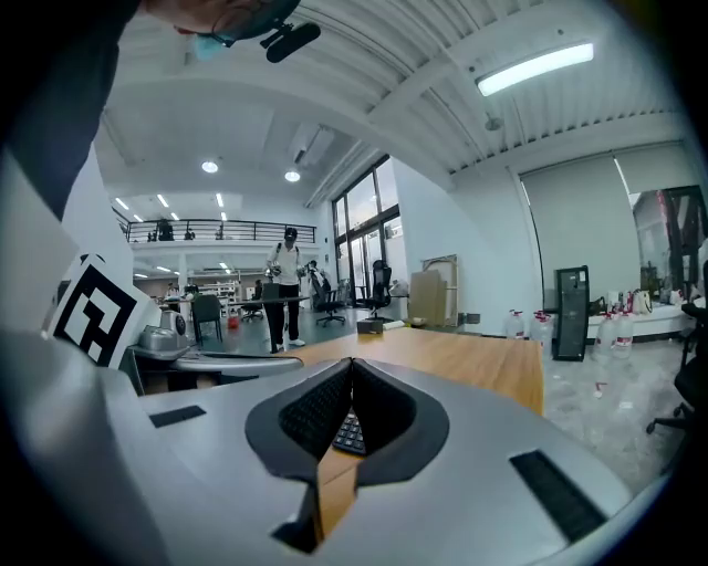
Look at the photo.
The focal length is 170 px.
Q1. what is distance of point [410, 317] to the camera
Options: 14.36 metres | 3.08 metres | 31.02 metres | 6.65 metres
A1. 3.08 metres

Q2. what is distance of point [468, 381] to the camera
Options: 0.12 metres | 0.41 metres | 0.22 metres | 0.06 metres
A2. 0.41 metres

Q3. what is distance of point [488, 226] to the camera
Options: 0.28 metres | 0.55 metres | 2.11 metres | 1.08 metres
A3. 2.11 metres

